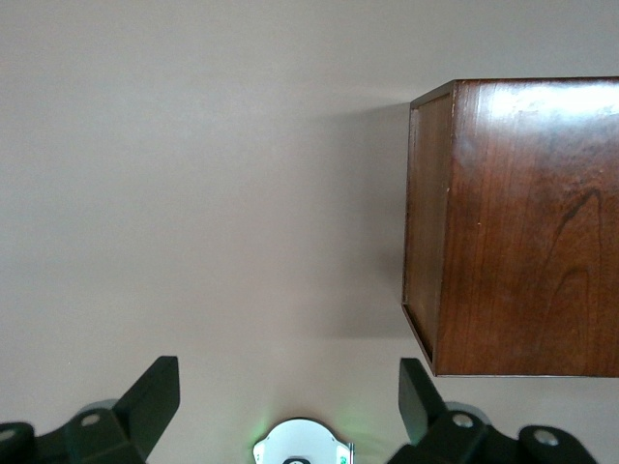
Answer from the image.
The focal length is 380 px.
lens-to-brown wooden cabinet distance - 42.2 cm
